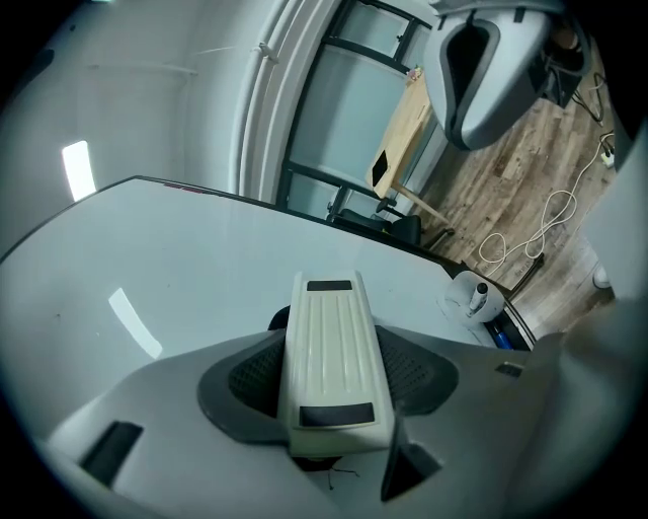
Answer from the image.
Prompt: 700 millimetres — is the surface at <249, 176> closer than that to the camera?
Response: No

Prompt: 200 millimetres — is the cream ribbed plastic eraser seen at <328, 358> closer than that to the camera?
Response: Yes

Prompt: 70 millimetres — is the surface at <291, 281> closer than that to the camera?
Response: No

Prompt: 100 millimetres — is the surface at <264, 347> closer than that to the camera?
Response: Yes

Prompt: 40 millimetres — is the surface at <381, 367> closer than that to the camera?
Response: No

